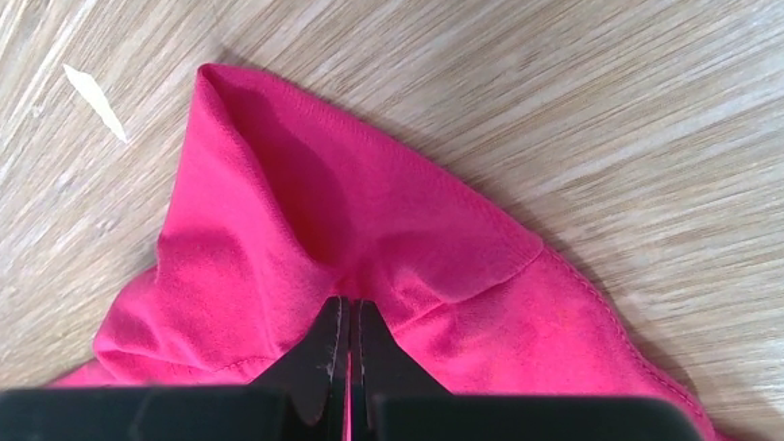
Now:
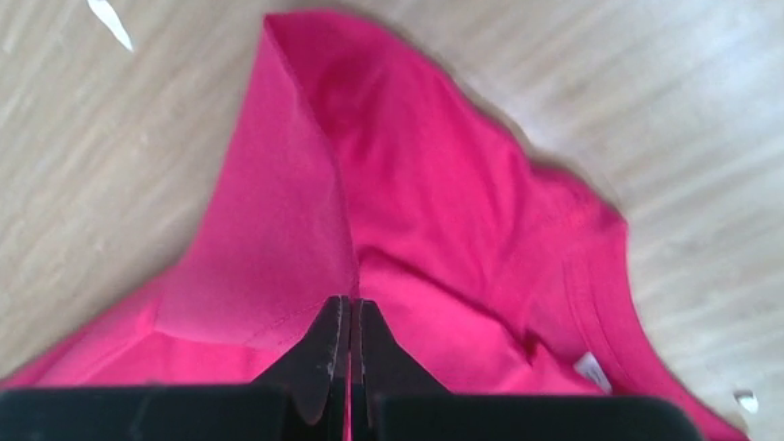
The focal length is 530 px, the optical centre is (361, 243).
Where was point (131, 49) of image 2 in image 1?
[124, 139]
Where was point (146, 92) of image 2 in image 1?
[147, 196]
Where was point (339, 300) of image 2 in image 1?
on the gripper
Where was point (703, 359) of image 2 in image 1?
out of view
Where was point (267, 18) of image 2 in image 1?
moved
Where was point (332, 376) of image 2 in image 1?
on the gripper
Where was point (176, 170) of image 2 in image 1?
hidden
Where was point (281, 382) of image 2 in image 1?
on the gripper
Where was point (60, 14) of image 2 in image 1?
[30, 78]
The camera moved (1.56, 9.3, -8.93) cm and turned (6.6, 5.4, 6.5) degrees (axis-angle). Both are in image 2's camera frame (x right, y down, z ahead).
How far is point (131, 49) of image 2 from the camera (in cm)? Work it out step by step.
Same point in image 1: (124, 139)
Lens distortion: small
With the camera's turn undone = (124, 139) rotated by (-6.6, -5.4, -6.5) degrees = (58, 229)
Disparity in y = 229 - 49 = 180 px
Pixels from centre = 229 - 243 = -14 px
Depth = (focal length · move down - pixels from centre · move ahead) / disparity = (530 · 9.3 - (-14) · (-8.93)) / 180 = (4929 - 125.02) / 180 = 4803.98 / 180 = 26.7 cm
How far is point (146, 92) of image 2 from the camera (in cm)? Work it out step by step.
Same point in image 1: (147, 196)
Lens distortion: small
With the camera's turn undone = (147, 196) rotated by (-6.6, -5.4, -6.5) degrees = (86, 285)
Disparity in y = 285 - 92 = 193 px
Pixels from centre = 285 - 243 = 42 px
Depth = (focal length · move down - pixels from centre · move ahead) / disparity = (530 · 9.3 - 42 · (-8.93)) / 193 = (4929 - (-375.06)) / 193 = 5304.06 / 193 = 27.5 cm
